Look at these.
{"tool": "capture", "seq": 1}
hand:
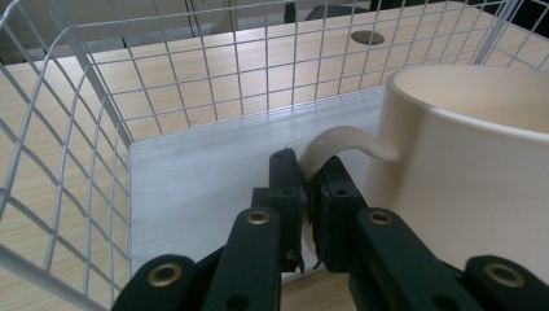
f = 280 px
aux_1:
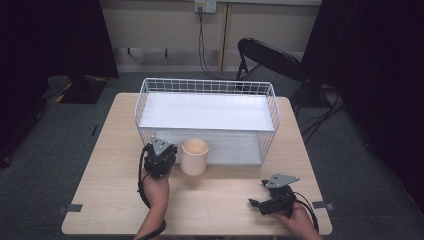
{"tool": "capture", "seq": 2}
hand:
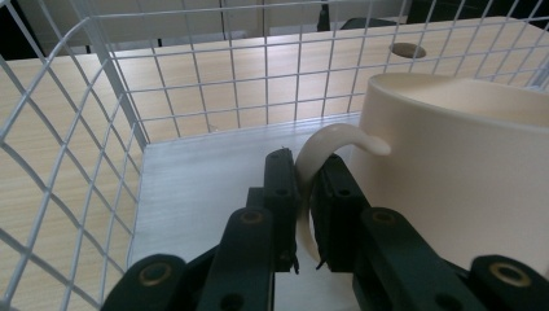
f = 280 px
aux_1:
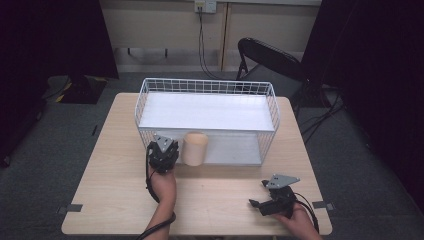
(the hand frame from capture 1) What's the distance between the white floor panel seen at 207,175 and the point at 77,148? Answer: Around 140 millimeters
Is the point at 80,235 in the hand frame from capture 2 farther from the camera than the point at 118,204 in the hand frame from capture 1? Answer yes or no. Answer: No
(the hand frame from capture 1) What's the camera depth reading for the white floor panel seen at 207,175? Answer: Around 221 millimeters
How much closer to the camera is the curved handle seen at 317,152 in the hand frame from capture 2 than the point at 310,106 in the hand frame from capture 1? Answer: 187 millimeters
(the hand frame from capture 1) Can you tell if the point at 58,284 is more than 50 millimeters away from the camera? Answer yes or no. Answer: Yes
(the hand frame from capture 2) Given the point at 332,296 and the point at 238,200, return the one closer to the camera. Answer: The point at 332,296
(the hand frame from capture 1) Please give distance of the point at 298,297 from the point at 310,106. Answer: Around 176 millimeters
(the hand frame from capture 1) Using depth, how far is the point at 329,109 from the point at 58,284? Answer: Around 240 millimeters
